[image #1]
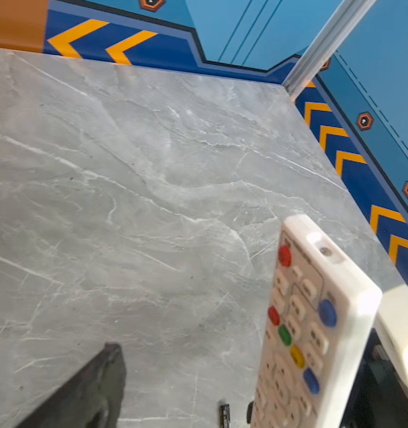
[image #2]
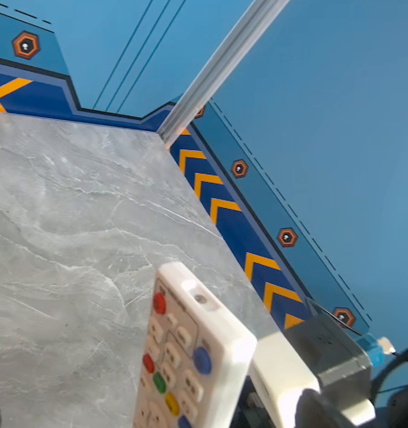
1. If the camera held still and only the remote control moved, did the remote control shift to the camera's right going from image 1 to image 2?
no
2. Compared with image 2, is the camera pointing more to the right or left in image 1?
left
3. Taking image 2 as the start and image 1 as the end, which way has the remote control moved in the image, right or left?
right
